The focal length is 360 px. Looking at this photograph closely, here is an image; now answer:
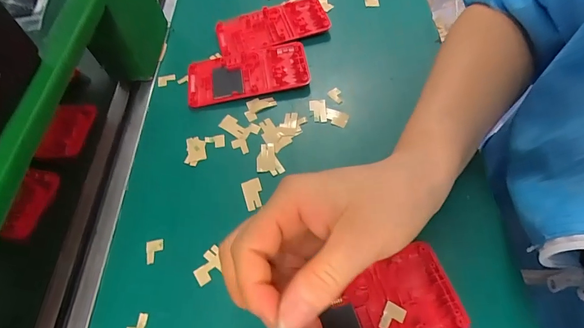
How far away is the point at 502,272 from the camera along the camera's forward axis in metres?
0.290

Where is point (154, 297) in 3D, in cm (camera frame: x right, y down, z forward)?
(-10.0, 9.7, 26.0)

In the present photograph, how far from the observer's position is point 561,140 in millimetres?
223

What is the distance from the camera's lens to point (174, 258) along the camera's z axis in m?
0.276

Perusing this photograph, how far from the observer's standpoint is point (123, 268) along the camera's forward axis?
27.2cm

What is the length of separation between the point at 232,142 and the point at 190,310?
0.480ft

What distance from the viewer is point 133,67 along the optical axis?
1.205ft

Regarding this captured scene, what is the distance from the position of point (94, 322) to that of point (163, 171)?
123 mm

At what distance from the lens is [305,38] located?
0.391 meters

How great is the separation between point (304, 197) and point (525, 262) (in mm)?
223

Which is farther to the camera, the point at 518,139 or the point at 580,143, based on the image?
the point at 518,139

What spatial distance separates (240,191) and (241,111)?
0.087 m

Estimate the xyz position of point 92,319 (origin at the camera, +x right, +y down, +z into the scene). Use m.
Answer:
(-0.140, 0.109, 0.252)

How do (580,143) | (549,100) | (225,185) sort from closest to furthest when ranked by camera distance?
(580,143), (549,100), (225,185)

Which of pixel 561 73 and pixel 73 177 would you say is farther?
pixel 73 177

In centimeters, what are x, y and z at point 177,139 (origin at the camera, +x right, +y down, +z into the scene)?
(-10.6, -2.3, 33.2)

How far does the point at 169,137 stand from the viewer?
330 mm

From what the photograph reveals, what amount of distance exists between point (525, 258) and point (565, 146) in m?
0.113

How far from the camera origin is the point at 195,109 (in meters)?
0.351

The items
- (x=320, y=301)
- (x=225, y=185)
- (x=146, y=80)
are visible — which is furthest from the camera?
(x=146, y=80)

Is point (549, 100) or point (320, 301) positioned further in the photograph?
point (549, 100)

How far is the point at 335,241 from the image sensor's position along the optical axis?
0.539 feet

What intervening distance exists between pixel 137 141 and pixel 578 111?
0.327 metres
